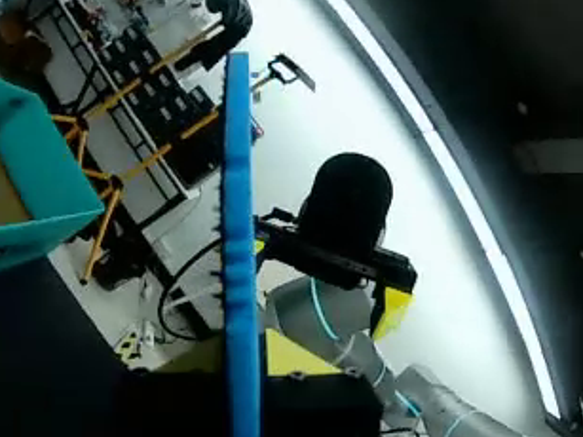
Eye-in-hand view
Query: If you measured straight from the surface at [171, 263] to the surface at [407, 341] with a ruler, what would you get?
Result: 220.5 centimeters.
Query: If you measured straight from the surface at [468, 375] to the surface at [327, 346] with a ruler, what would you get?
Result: 381.1 centimeters.
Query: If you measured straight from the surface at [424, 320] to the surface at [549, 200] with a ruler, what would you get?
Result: 159.5 centimeters.
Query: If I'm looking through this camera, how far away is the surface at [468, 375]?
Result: 357.2 centimeters.
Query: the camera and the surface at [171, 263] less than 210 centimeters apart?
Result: No.
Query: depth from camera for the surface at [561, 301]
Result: 325.1 centimeters.
